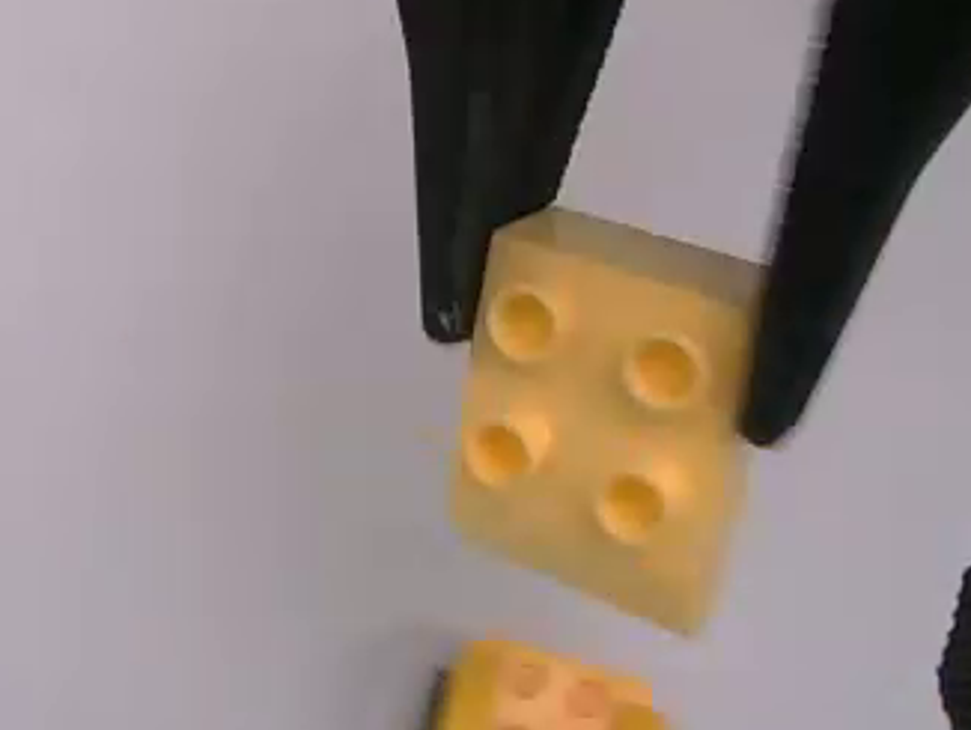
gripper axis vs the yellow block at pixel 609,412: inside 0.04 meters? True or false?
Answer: True
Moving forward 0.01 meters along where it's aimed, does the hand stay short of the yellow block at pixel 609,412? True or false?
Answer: True
